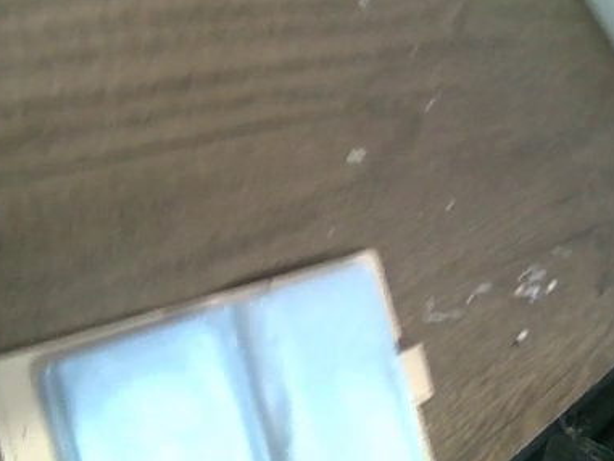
In camera coordinates, point (x=613, y=342) has a depth of 38.1 cm.
Point (x=39, y=315) is at a depth of 17.8 cm.
Measured from the camera, point (x=263, y=368) is 21.3 cm away.
The distance of point (x=613, y=342) from point (x=39, y=315) is about 32.8 cm.
From the lens, point (x=498, y=36) is about 36.5 cm away.
